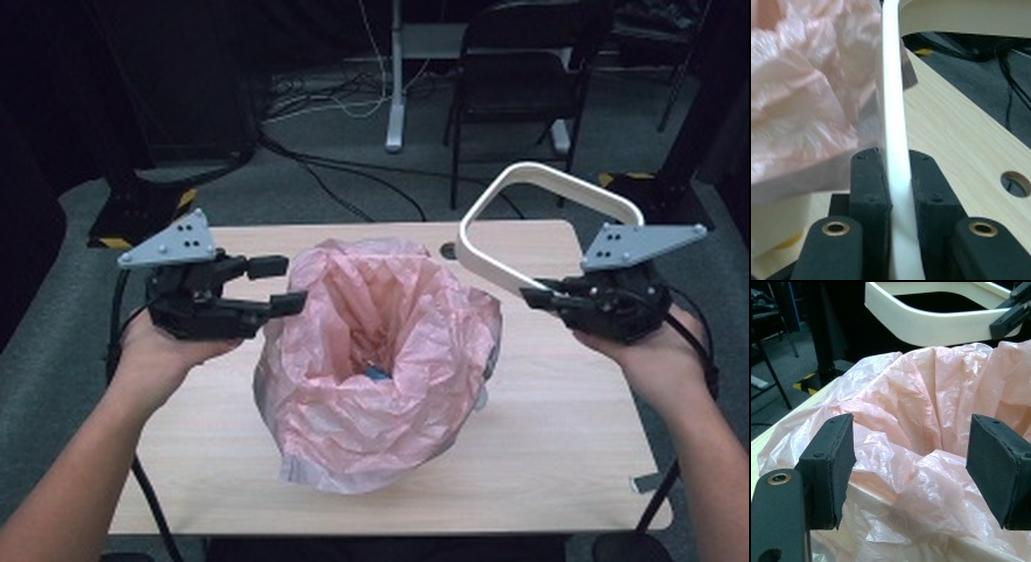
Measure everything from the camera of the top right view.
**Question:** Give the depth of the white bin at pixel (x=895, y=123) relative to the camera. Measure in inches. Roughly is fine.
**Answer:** 4 in

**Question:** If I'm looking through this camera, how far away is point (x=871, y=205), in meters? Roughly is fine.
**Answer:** 0.08 m

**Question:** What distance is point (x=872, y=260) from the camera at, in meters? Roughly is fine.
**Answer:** 0.08 m

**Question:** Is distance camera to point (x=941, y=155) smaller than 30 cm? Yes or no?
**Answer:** no

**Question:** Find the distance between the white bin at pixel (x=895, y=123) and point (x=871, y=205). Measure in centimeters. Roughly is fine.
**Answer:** 3 cm

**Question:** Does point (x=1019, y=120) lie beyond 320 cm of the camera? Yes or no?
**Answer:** no

